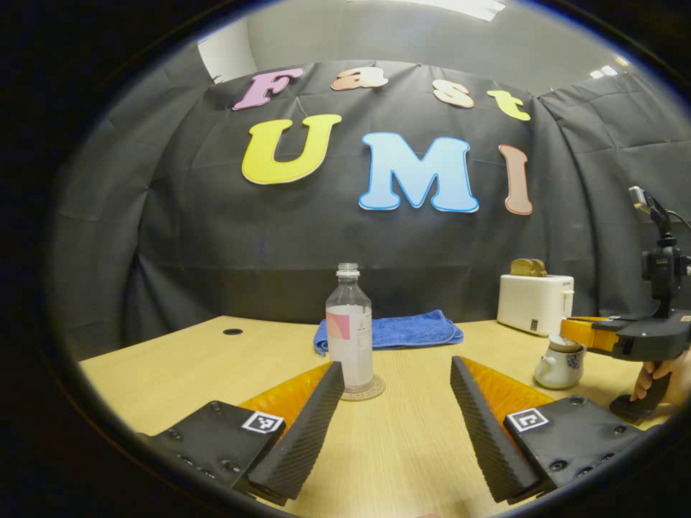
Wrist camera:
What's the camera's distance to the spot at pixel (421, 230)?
0.641m

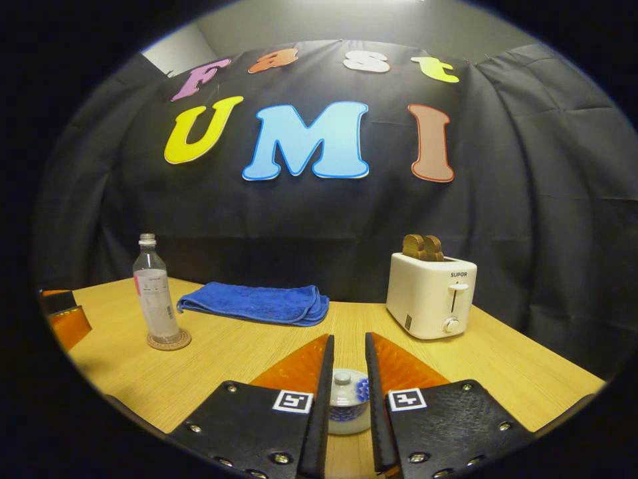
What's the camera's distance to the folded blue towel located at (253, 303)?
0.455m

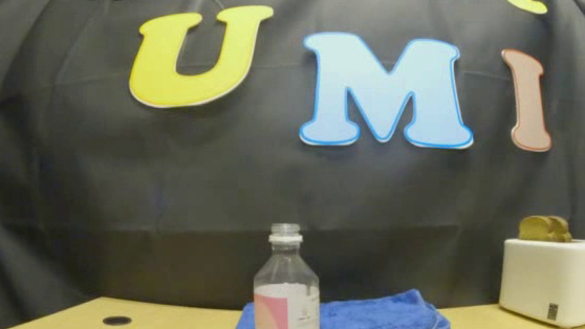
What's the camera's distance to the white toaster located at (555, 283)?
0.404m

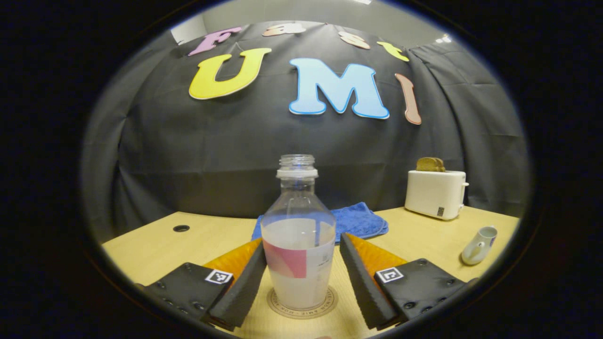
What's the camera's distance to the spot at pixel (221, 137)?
0.432m

